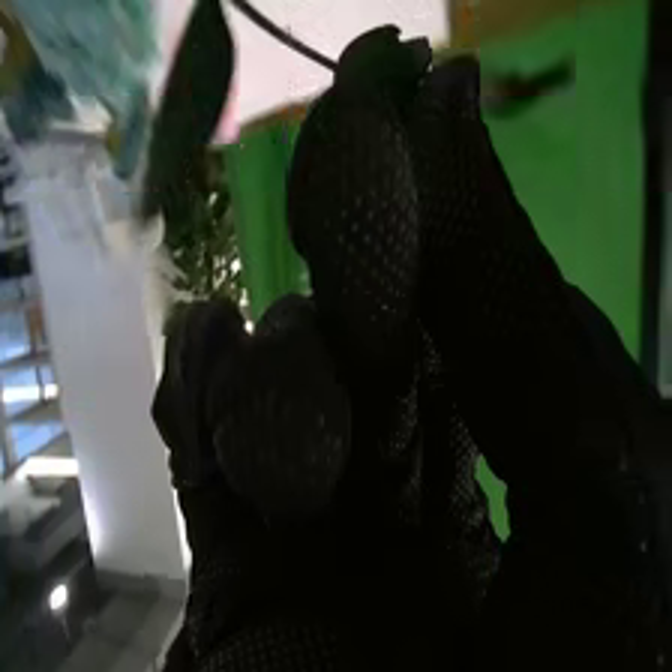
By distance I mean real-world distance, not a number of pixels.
point-to-point distance point (106, 514)–point (67, 241) = 5 ft
pale column pixel = (112, 346)
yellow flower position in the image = can't see any yellow flower
